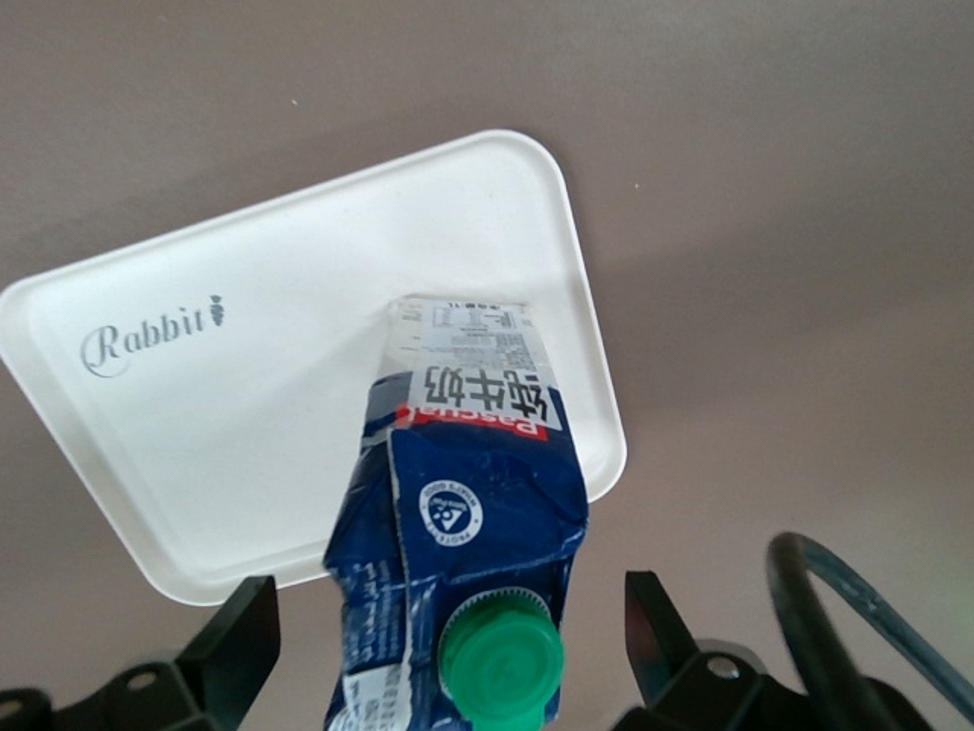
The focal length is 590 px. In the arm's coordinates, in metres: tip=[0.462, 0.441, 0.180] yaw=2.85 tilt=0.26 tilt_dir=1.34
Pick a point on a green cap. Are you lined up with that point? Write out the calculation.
Green cap: pixel (502, 654)
Going straight down, the gripper lands at: (451, 582)
Offset right in the image: about 0.013 m
Offset up in the image: about 0.002 m
Image right, in the arm's axes = (cos(yaw), sin(yaw)) = (cos(2.85), sin(2.85)) = (-0.958, 0.287)
Image up, in the arm's axes = (-sin(yaw), cos(yaw)) = (-0.287, -0.958)
Move = offset right * image right + offset up * image up = 0.013 * (-0.958, 0.287) + 0.002 * (-0.287, -0.958) = (-0.013, 0.002) m
Target = tip + move = (0.462, 0.441) + (-0.013, 0.002) = (0.449, 0.443) m
Distance to move = sqrt((-0.013)^2 + 0.002^2) = 0.013 m
Lined up (within 0.02 m)? 0.013 < 0.02, so yes
